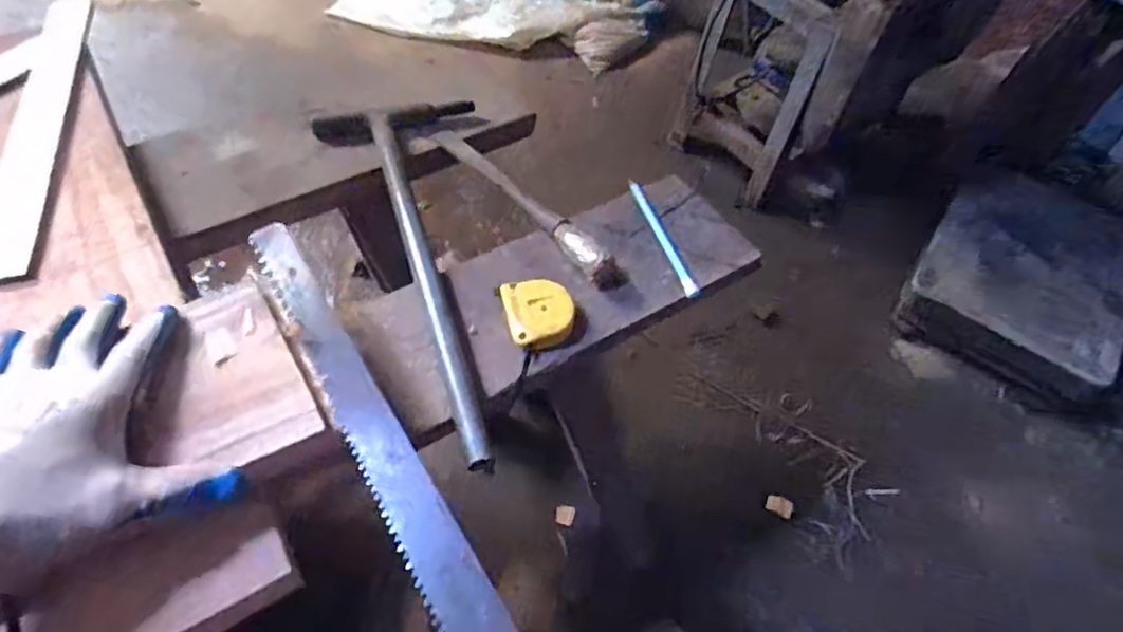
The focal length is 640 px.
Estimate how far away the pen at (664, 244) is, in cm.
59.6
